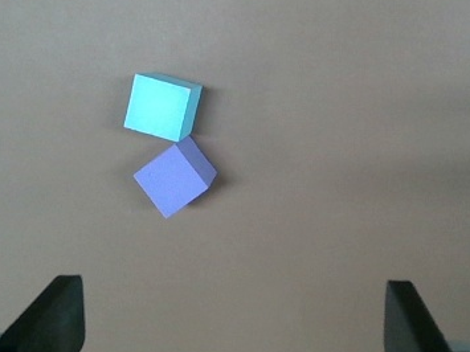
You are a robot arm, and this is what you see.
Q: How much should the claw move across and up or down to aim at the light blue block located at (164, 101) (centimeters)? Count right and up as positive.
A: [-9.9, 4.1]
Q: fingertips to the purple block located at (179, 174), forward component along the approach axis only (centimeters)?
A: 38.1
Q: How far is the light blue block located at (164, 101) in front of your fingers, counting only the direction they point (centimeters)?
A: 38.2
Q: left or right to line up w/ the purple block located at (179, 174)?
A: left
